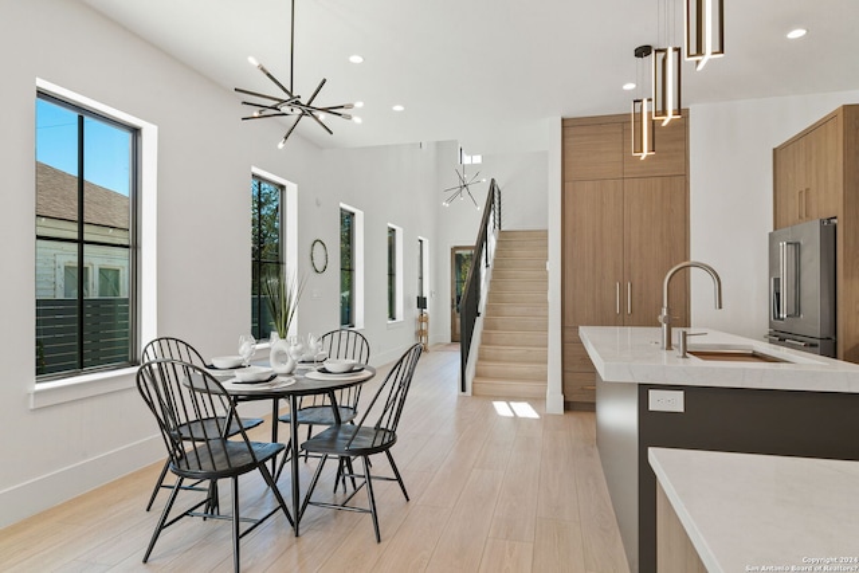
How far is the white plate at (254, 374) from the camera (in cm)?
262.0
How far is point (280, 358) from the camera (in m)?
2.852
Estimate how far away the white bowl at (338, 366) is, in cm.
284.0
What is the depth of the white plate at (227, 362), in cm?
303.3
